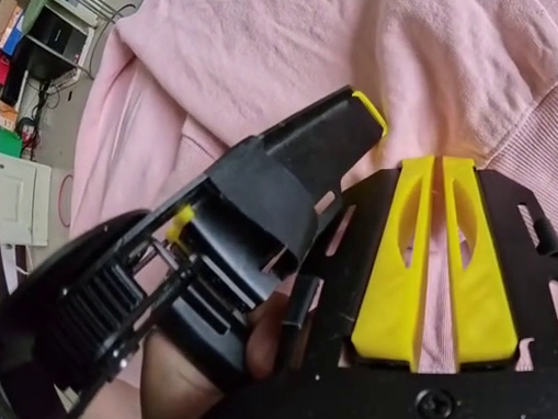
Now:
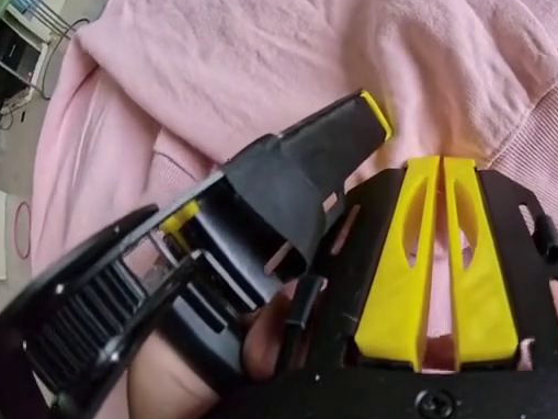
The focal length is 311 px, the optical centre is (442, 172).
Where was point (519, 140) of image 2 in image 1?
[518, 139]
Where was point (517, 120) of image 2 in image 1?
[517, 118]
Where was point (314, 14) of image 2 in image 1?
[328, 9]
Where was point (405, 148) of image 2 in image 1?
[402, 147]
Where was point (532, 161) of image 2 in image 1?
[533, 161]
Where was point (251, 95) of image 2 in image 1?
[268, 88]
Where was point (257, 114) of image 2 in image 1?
[269, 108]
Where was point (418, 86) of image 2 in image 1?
[419, 81]
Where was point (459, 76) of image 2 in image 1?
[459, 71]
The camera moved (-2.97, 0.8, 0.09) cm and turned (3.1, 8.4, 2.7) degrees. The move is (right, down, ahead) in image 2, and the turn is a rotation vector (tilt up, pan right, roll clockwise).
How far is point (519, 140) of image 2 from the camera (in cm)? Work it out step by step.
In image 1: (518, 139)
Lens distortion: small
Without the rotation = (518, 139) rotated by (-3.1, -8.4, -2.7) degrees = (470, 154)
Shift in x = 470 − 519 = -49 px
Pixels from centre = 470 − 442 = 28 px
Depth = (focal length × move right − pixels from centre × move ahead) / shift = (311 × (-2.97) − 28 × 0.09) / (-49) = (-923.67 − 2.52) / (-49) = -926.19 / (-49) = 18.9 cm
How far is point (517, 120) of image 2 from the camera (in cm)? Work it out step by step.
In image 1: (517, 118)
Lens distortion: small
Without the rotation = (517, 118) rotated by (-3.1, -8.4, -2.7) degrees = (468, 134)
Shift in x = 468 − 517 = -49 px
Pixels from centre = 468 − 442 = 26 px
Depth = (focal length × move right − pixels from centre × move ahead) / shift = (311 × (-2.97) − 26 × 0.09) / (-49) = (-923.67 − 2.34) / (-49) = -926.01 / (-49) = 18.9 cm
